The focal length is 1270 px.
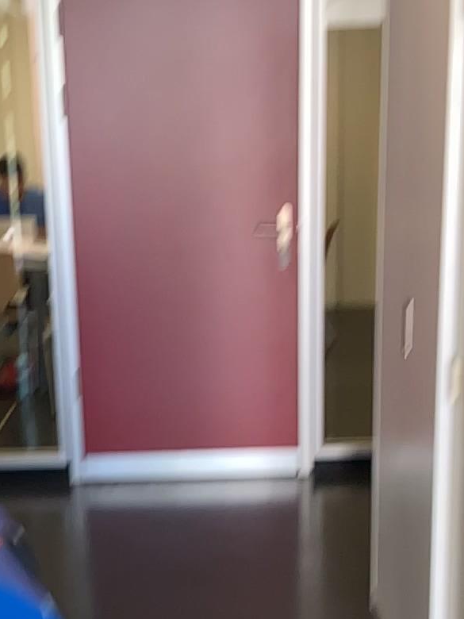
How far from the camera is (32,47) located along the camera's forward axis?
396 centimetres

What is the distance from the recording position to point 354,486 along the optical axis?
401 centimetres

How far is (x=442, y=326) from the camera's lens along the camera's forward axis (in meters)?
2.72

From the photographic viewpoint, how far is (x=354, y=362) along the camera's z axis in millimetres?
4440

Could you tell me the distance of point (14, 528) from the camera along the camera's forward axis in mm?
4737

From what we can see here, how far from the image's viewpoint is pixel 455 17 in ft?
8.59

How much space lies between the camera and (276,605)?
4062mm
